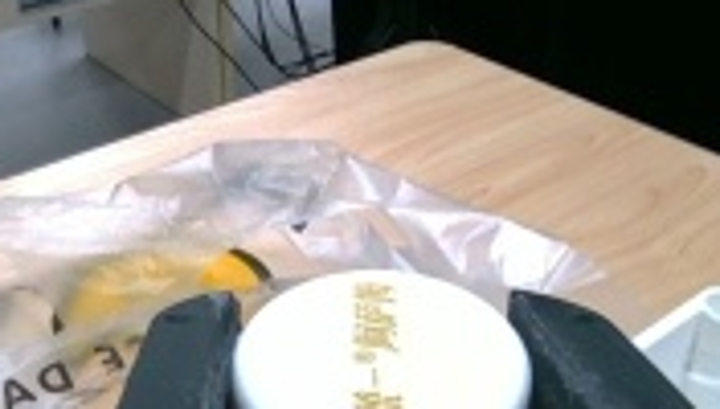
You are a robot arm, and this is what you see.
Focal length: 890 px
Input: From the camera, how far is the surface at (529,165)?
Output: 54.0 centimetres
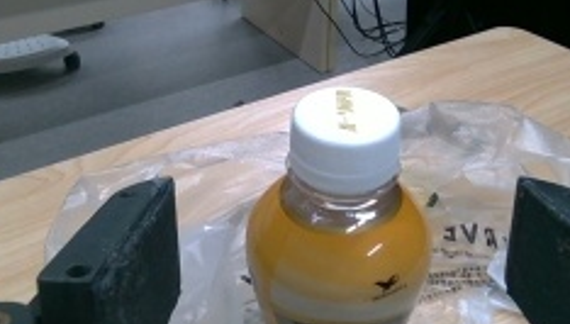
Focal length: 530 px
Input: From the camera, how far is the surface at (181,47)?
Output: 192.5 centimetres
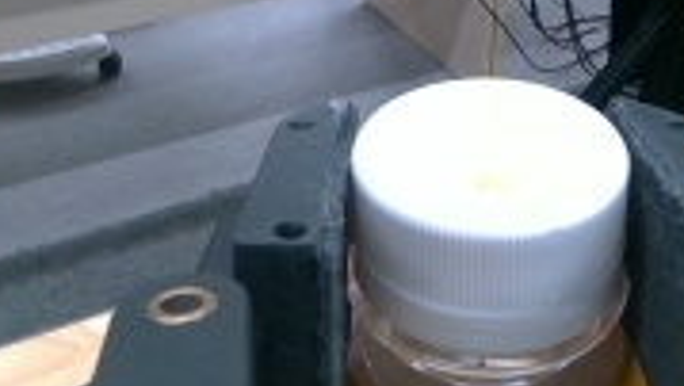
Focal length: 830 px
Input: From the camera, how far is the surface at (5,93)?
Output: 186.1 centimetres
